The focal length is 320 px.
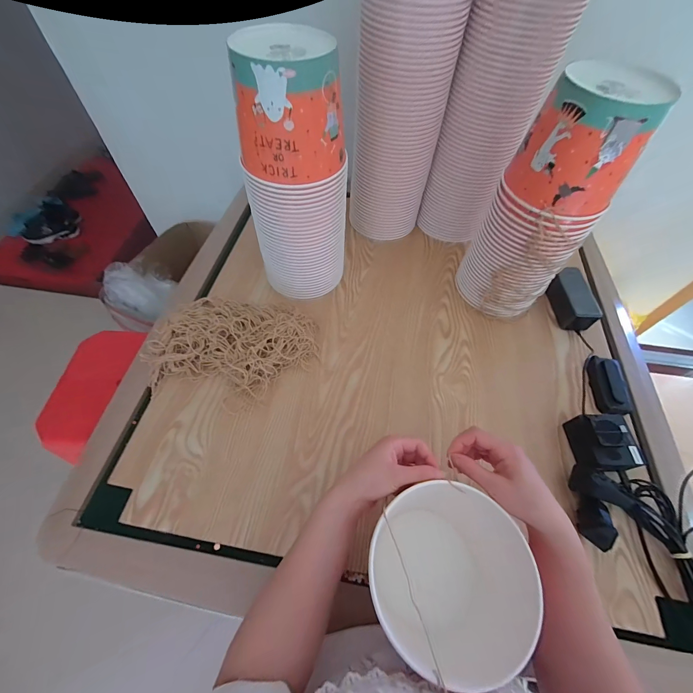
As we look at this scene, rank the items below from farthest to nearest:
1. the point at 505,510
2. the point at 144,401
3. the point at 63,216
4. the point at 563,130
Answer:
the point at 63,216
the point at 144,401
the point at 563,130
the point at 505,510

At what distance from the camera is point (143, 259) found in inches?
39.12

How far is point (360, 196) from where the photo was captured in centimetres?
69.5

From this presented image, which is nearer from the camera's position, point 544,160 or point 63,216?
point 544,160

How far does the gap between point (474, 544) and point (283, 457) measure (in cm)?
29.1

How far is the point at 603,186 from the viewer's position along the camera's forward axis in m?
0.417

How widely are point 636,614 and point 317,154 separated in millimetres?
723

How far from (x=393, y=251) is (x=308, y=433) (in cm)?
46.1

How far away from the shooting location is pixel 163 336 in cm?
53.0

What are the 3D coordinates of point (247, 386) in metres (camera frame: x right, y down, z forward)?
(-0.163, 0.066, 0.521)

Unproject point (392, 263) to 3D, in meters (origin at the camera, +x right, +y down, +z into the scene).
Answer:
(0.104, -0.187, 0.715)

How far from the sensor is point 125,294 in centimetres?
86.9

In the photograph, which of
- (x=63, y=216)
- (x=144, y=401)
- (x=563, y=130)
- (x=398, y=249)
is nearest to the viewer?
(x=563, y=130)

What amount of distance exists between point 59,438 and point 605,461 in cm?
102.3

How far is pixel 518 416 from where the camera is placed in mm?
536

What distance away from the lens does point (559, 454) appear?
0.506 meters

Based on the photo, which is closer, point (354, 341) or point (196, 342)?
point (196, 342)

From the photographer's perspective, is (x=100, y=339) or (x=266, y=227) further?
(x=100, y=339)

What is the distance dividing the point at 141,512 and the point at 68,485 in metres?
0.127

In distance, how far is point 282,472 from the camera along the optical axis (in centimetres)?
47.5

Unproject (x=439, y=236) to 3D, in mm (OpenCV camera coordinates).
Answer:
(229, -269, 777)

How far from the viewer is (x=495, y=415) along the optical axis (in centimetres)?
53.1

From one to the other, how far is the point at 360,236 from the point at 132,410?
0.580 metres
